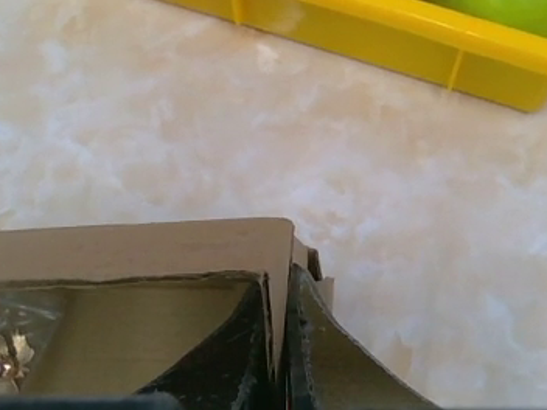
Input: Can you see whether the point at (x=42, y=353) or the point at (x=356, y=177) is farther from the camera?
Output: point at (x=356, y=177)
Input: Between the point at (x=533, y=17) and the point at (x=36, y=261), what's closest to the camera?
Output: point at (x=36, y=261)
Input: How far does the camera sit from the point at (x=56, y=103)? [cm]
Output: 34.6
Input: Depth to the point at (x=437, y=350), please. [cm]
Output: 27.2
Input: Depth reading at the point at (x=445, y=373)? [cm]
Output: 26.8
